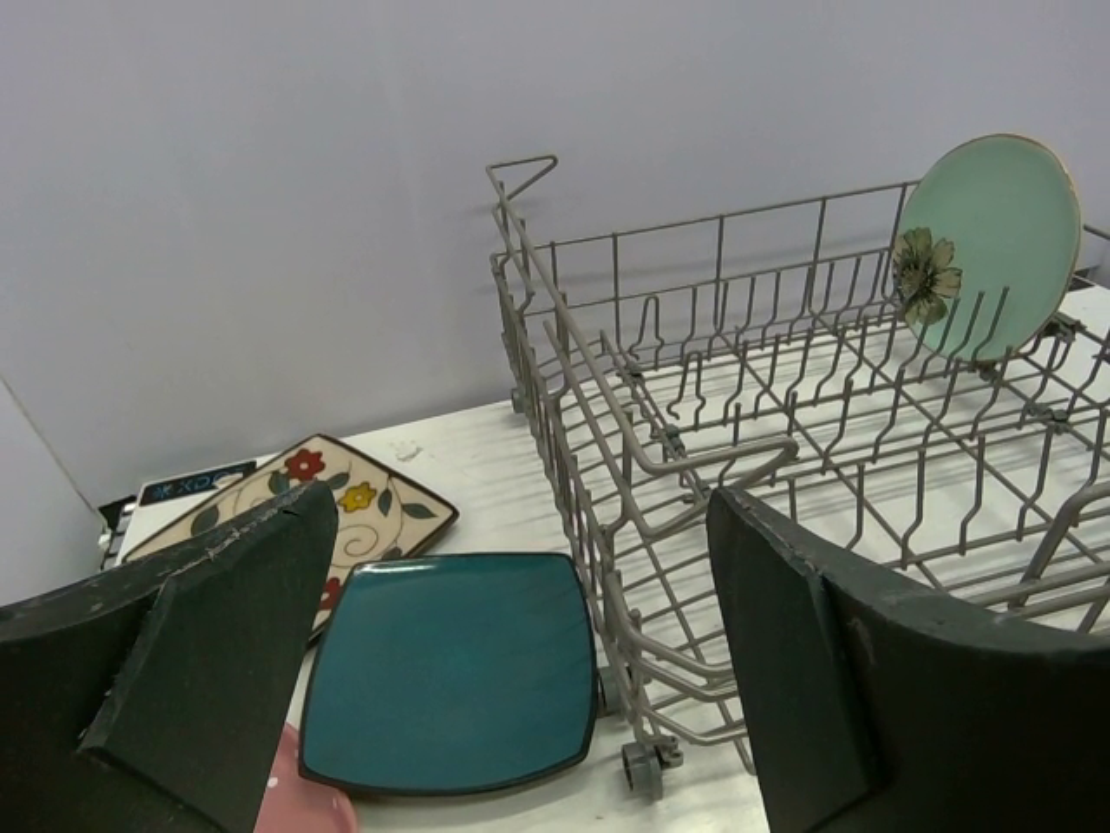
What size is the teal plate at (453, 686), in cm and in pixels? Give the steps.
Actual span ≈ 18.7 cm
Edge pixels: (313, 674), (595, 674)
Span in the image = 595 − 313 = 282 px
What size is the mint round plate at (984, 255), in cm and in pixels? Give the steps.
Actual span ≈ 19.1 cm
Edge pixels: (954, 356), (1017, 135)
Span in the image = √((1017 − 954)² + (356 − 135)²) = 230 px
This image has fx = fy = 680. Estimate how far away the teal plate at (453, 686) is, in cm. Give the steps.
Depth = focal length × actual span / span in the image = 680 × 18.7 / 282 = 45.1 cm
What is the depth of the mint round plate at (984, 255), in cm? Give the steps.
Depth = focal length × actual span / span in the image = 680 × 19.1 / 230 = 56.5 cm
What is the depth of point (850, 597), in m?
0.08
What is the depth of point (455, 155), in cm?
58.5
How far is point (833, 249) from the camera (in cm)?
72.2
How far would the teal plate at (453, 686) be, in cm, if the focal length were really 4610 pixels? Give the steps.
Depth = focal length × actual span / span in the image = 4610 × 18.7 / 282 = 305.7 cm
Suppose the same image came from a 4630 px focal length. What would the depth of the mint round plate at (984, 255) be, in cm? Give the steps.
Depth = focal length × actual span / span in the image = 4630 × 19.1 / 230 = 384.5 cm
